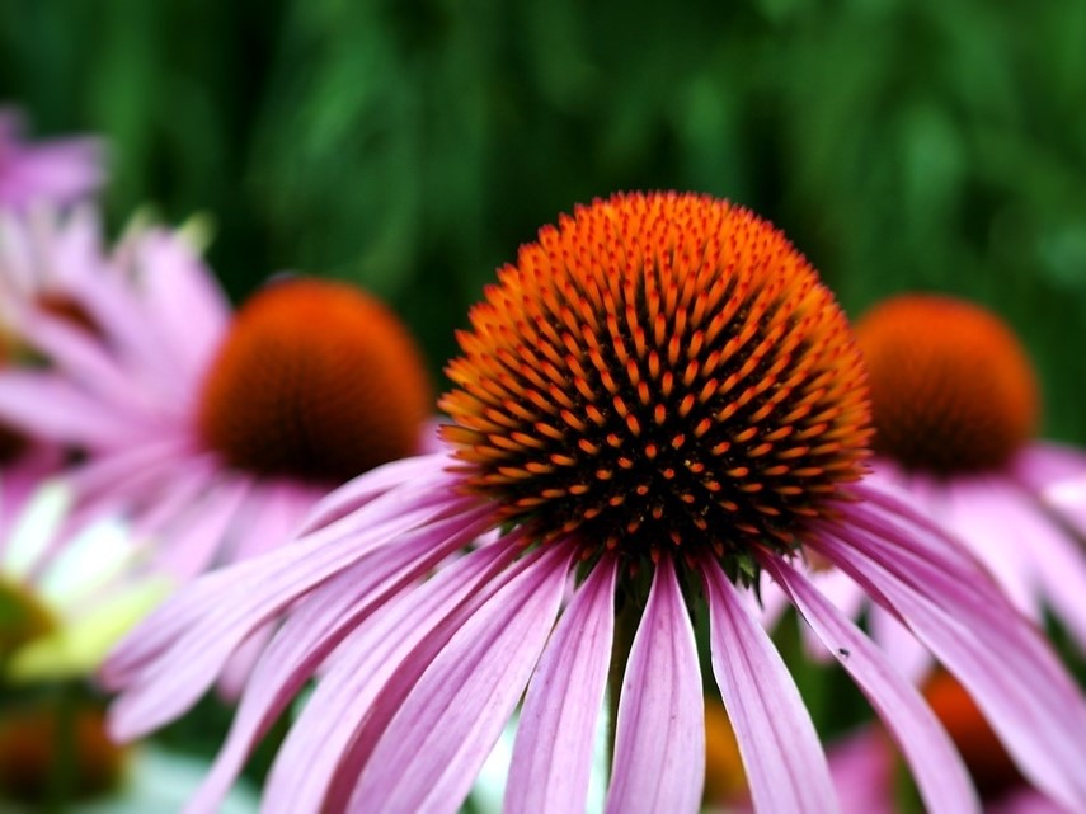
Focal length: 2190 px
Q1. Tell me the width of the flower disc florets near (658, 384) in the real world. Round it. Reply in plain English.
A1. About 4 centimeters, judging by the image.

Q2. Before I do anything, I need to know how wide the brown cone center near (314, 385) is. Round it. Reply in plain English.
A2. Somewhere near 3 centimeters.

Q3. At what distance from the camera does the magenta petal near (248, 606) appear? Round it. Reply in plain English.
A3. Its depth is about 18 centimeters.

